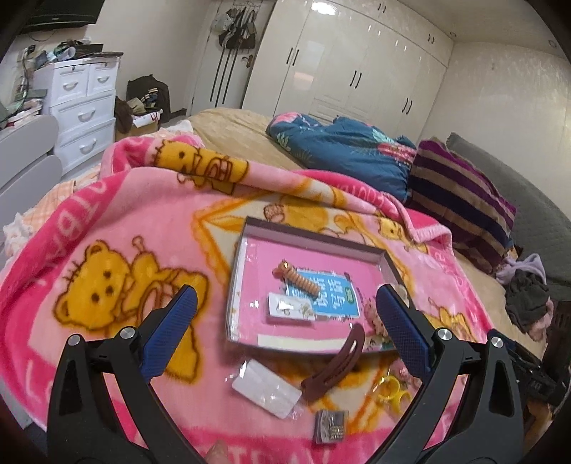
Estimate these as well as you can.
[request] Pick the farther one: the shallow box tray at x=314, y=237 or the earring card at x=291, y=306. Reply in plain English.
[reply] Comparing the earring card at x=291, y=306 and the shallow box tray at x=314, y=237, the more distant object is the shallow box tray.
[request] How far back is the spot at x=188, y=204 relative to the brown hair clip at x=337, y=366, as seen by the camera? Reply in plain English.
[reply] The depth of the spot at x=188, y=204 exceeds that of the brown hair clip at x=337, y=366 by 0.194 meters.
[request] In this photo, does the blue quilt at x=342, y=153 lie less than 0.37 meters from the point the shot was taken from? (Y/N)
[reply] N.
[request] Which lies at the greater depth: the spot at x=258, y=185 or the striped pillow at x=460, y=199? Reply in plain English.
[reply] When the spot at x=258, y=185 and the striped pillow at x=460, y=199 are compared by camera distance, the farther is the striped pillow at x=460, y=199.
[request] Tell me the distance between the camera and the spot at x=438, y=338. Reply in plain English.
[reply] Judging by eye, the spot at x=438, y=338 is 0.061 meters from the camera.
